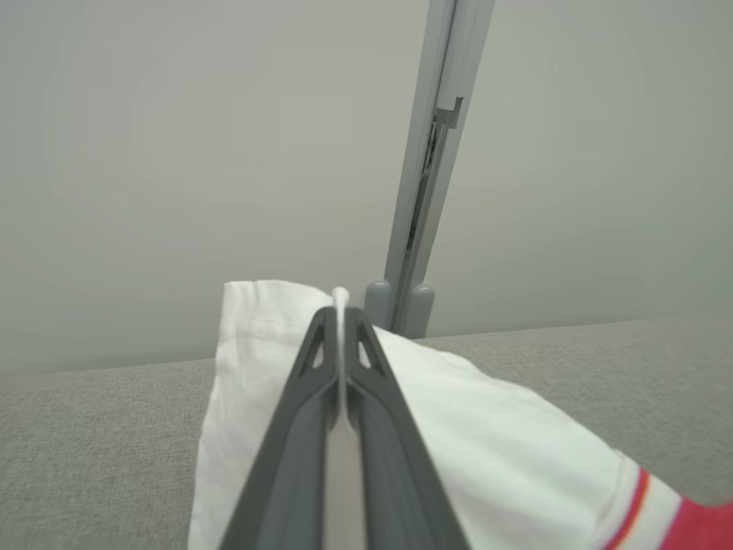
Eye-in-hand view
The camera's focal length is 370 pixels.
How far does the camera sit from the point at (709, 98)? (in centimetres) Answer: 53.6 cm.
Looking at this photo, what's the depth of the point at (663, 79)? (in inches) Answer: 19.9 in.
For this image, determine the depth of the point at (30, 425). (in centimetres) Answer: 19.0 cm.
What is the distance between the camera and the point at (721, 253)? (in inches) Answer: 28.2 in.
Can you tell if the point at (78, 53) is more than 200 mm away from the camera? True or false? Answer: True.
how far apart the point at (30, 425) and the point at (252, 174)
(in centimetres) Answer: 34.8 cm.
